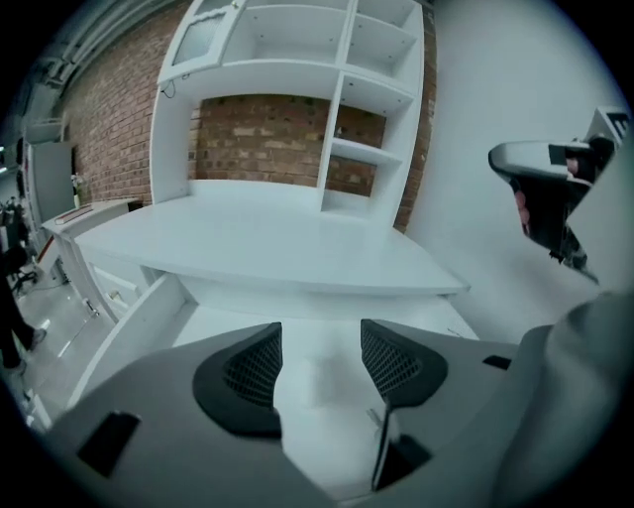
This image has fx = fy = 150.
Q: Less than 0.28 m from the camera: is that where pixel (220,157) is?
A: No.
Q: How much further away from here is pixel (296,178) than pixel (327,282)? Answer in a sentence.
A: It's 0.513 m deeper.
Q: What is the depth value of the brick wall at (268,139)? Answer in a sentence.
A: It's about 0.606 m away.
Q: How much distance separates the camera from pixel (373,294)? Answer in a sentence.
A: That's 0.203 m.
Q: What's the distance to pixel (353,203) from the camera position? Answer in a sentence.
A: It's roughly 0.702 m from the lens.
